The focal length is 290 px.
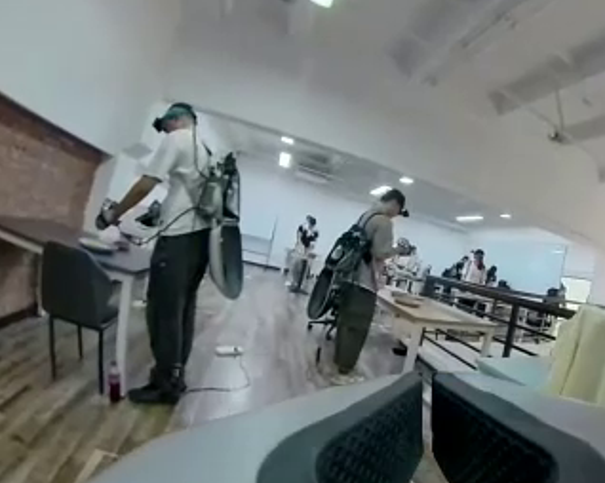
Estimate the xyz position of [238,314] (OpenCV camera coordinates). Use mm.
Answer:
(-855, 942, 3980)

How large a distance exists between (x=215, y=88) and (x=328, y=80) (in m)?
1.294

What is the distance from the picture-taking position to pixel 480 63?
277.2 centimetres

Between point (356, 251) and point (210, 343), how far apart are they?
5.574ft

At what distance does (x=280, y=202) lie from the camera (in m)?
7.034

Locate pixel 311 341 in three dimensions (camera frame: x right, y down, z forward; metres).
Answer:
(0.056, 1.152, 3.381)

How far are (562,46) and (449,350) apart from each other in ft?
12.331

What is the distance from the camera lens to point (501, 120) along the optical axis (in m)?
3.479

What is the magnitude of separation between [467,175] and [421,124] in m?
1.015

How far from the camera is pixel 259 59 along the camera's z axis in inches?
127.65

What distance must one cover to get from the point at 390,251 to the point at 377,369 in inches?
52.58

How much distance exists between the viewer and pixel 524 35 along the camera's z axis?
2025 mm

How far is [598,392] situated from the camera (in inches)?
13.76

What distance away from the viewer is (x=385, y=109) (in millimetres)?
3398

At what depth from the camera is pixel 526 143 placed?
3557 mm

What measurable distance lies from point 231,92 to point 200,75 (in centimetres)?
41.4

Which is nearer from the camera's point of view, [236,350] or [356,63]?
[236,350]

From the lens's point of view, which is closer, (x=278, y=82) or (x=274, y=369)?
(x=274, y=369)

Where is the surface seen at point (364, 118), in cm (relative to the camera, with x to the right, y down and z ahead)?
(68.2, -152.8, 339.8)

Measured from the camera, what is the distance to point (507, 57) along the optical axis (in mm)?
2460
